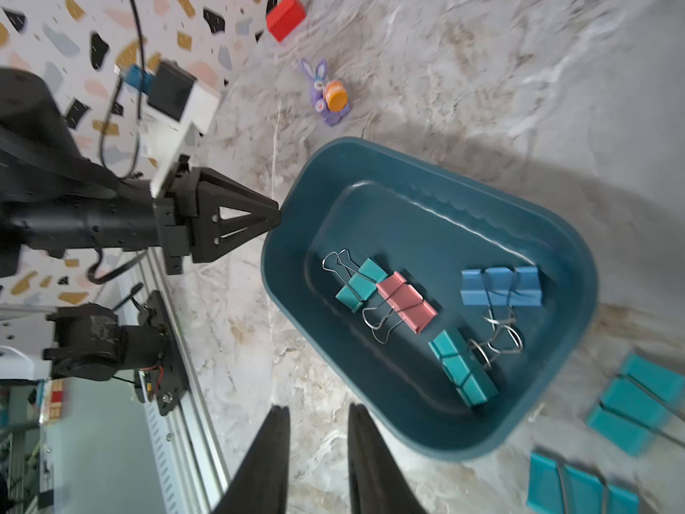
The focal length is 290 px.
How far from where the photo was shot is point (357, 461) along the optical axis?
74 millimetres

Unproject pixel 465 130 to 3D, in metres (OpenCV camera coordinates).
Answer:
(0.115, -0.112, 0.284)

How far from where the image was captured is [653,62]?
0.740ft

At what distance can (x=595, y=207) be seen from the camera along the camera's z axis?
8.82 inches

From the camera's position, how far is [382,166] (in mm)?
274

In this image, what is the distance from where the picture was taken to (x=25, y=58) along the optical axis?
392 millimetres

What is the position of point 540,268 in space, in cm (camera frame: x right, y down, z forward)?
(14.7, 0.8, 22.9)

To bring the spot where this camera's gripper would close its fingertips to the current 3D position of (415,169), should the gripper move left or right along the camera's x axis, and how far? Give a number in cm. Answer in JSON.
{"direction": "right", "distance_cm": 6.5}

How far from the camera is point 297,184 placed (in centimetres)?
29.1

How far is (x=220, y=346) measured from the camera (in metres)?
0.40

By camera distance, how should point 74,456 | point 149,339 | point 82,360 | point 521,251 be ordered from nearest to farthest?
point 521,251, point 82,360, point 149,339, point 74,456

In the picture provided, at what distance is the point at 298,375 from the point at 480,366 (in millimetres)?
186

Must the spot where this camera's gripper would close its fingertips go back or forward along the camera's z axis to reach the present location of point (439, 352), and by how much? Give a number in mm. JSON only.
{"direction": "forward", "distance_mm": 147}

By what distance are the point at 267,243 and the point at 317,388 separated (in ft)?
0.50

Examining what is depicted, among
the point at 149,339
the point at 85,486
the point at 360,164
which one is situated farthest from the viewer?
the point at 85,486

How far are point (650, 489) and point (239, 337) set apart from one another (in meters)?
0.38

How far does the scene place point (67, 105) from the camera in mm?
448

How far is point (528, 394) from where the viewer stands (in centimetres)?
16.7

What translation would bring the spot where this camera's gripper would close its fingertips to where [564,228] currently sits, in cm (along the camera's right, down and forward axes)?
(13.2, -6.5, 7.9)

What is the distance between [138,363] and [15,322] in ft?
0.51

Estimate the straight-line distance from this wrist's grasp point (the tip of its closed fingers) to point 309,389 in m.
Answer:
0.23

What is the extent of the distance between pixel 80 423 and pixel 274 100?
0.72 m

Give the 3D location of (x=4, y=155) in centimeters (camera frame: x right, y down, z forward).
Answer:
(-20.2, -5.7, 15.5)

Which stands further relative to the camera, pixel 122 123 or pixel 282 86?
pixel 122 123

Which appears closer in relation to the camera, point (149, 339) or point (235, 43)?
point (149, 339)

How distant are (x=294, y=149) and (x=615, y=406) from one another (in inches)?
15.26
